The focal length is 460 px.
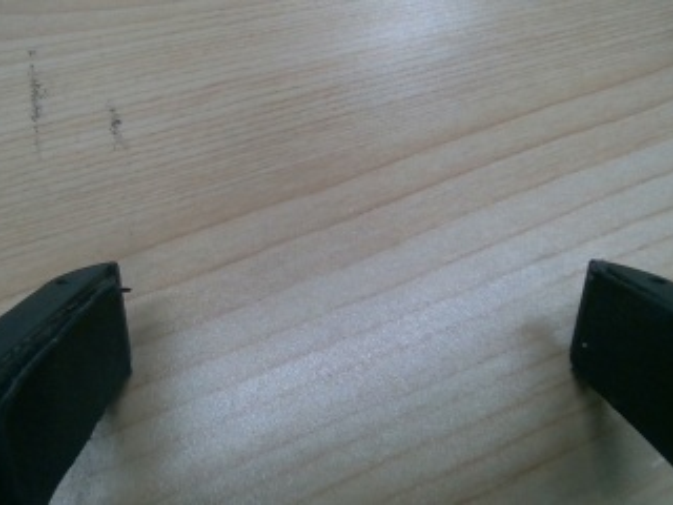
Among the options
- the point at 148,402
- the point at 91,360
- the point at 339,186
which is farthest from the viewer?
the point at 339,186

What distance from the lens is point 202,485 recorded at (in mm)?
83

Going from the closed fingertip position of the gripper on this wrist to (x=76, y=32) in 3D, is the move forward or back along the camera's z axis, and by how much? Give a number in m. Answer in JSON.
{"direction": "forward", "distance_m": 0.021}

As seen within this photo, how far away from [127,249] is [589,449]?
105 mm

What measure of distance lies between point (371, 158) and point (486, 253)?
37 mm

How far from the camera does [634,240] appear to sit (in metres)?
0.112

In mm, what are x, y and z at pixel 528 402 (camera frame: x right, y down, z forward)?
(38, 30, 94)

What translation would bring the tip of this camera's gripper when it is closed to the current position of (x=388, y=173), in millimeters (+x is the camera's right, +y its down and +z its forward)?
(12, -26, 4)

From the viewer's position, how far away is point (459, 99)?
0.129 meters

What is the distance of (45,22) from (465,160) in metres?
0.135

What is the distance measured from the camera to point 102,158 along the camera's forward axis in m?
0.113

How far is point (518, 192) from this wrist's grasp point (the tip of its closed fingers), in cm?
4.9

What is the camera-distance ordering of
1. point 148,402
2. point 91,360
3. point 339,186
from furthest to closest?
point 339,186 → point 148,402 → point 91,360

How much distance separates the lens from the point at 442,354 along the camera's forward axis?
0.097m

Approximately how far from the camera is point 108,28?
135 millimetres

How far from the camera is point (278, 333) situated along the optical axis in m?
0.097

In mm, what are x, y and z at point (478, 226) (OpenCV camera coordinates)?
(34, -6, 111)

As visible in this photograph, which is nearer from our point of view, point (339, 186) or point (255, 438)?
point (255, 438)

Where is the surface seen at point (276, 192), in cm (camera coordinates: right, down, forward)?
(-1.5, -1.5, 11.2)

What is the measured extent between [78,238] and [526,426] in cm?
10.6

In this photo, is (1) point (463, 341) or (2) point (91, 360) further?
(1) point (463, 341)

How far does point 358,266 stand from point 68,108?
0.092 m

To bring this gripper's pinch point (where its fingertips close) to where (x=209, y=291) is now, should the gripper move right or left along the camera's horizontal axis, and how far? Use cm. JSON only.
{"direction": "left", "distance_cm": 3.0}

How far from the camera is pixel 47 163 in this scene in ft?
0.368

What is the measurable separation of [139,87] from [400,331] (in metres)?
0.098

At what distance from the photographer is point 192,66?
0.425 feet

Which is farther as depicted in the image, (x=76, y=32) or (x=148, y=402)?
(x=76, y=32)
